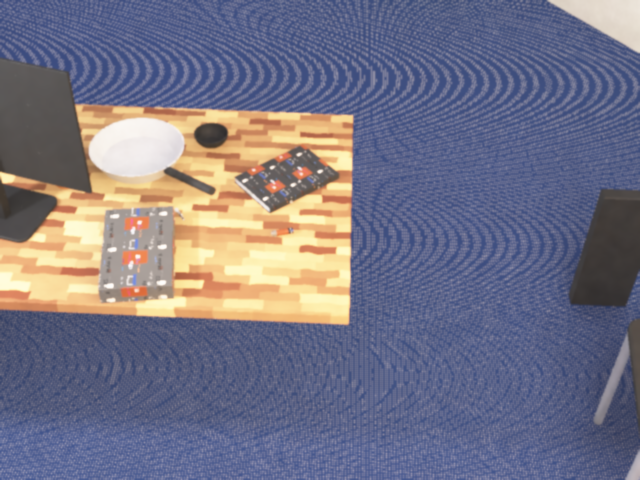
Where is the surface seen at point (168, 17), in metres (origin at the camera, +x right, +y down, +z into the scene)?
(-0.752, -1.104, 4.538)

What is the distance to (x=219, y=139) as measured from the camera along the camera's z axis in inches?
95.23

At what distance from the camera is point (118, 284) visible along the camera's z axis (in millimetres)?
1978

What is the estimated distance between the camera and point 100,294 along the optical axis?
1.98m

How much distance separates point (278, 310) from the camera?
199.4 centimetres

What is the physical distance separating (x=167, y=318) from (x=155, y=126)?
35.85 inches

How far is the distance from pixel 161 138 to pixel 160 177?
0.15m

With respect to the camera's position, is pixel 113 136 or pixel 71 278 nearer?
pixel 71 278

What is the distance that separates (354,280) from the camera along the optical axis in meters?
3.27

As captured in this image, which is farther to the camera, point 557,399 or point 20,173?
point 557,399

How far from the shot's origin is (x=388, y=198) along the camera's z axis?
11.781ft

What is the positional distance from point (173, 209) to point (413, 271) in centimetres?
134.7

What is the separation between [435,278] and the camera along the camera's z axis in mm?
3282

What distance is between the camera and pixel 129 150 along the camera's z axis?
7.799ft

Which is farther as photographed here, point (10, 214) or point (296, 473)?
point (296, 473)

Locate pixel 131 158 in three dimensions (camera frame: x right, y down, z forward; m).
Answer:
(-0.485, -0.210, 2.354)

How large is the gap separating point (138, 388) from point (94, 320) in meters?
0.34
